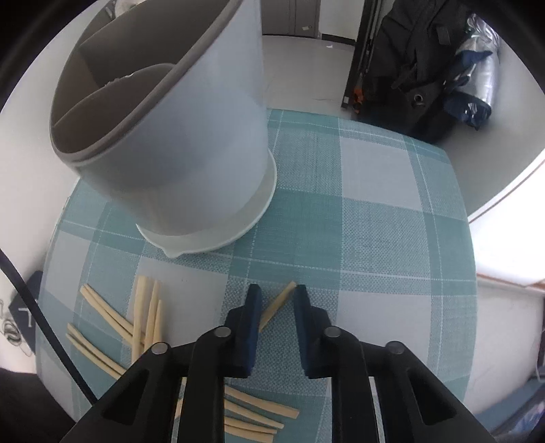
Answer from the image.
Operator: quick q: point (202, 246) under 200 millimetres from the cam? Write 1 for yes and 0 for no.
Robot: 1
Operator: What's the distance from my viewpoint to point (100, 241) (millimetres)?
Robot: 139
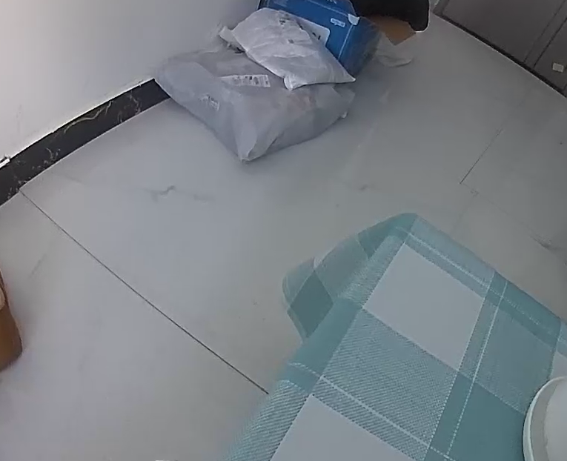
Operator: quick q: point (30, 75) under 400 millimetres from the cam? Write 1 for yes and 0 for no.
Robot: 0
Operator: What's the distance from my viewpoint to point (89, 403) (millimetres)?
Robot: 603
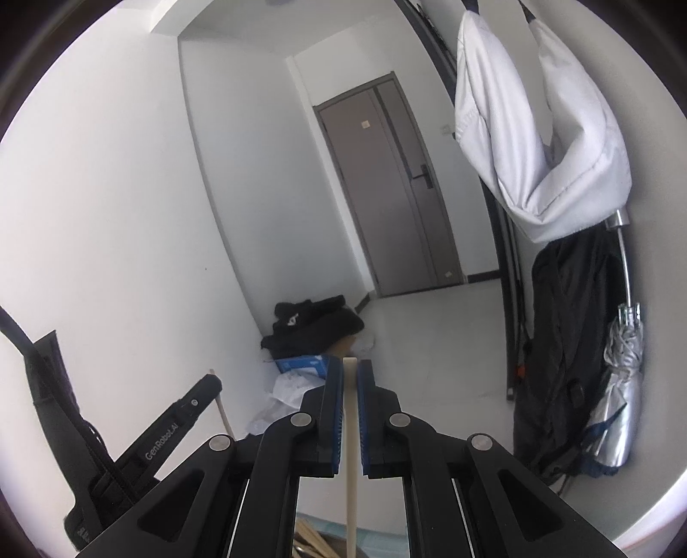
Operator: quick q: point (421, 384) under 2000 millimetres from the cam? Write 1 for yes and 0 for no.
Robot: 1
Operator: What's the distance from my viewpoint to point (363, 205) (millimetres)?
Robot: 2328
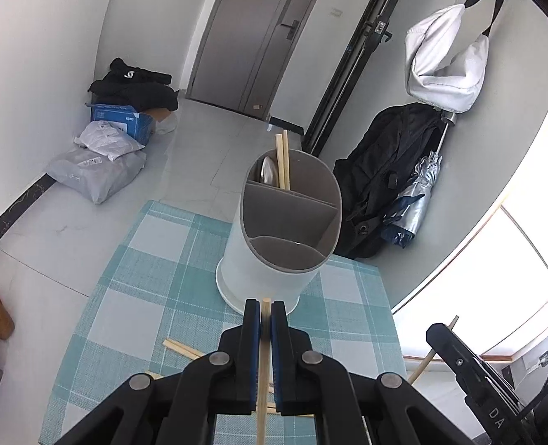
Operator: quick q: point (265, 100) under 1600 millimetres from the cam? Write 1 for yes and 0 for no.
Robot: 0
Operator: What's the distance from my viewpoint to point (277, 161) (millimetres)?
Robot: 277
